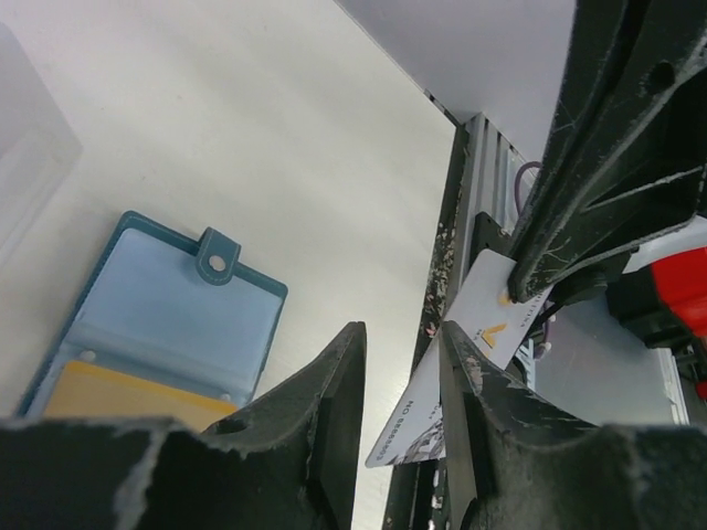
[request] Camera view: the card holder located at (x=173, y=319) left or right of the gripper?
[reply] left
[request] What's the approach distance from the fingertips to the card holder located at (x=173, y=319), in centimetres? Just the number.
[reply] 5.9
